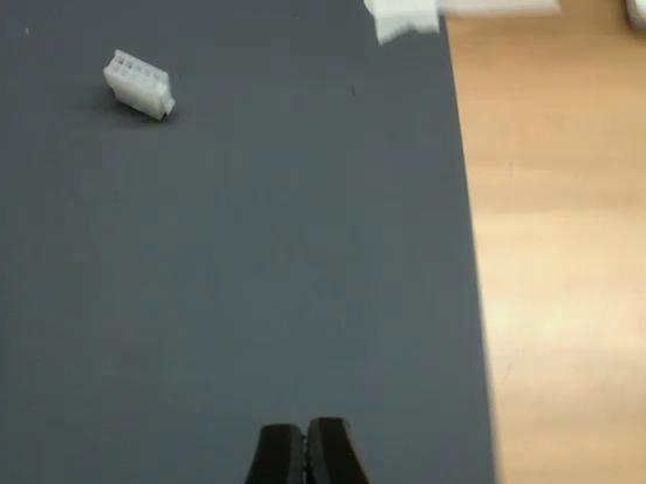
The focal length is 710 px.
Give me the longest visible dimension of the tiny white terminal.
It's 3.2 centimetres long.
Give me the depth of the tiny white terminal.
30.5 centimetres from the camera.
